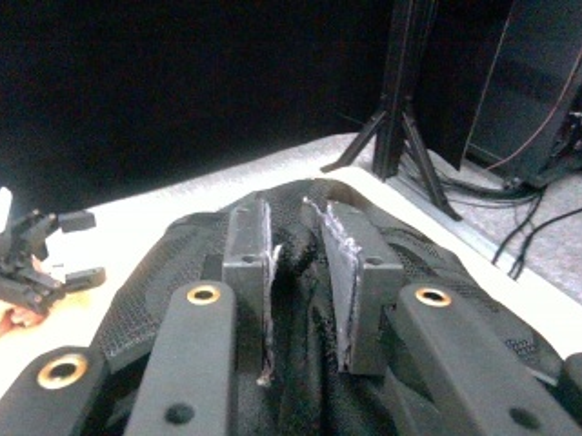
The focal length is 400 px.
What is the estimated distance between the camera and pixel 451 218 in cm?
149.3

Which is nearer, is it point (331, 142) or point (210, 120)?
point (210, 120)

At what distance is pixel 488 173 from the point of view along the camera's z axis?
5.525 ft

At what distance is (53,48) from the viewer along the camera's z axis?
950 millimetres

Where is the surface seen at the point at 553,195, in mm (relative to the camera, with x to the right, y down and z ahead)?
(997, -87, 1597)

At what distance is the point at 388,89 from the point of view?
1.483 meters

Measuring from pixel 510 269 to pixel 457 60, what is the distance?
0.699 meters

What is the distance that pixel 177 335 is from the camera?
6.1 centimetres

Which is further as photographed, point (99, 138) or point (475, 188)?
point (475, 188)

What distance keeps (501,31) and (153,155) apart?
1.127 metres

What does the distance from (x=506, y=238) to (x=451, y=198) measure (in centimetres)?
25.0

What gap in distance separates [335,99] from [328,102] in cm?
3.4

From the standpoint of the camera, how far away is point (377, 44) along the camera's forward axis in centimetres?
147.8

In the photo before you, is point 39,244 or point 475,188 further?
point 475,188

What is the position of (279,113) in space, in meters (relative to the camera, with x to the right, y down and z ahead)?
(-0.047, -0.388, 1.468)

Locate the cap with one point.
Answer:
(162, 273)

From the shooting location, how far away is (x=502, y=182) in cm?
164.1

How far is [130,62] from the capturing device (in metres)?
1.075
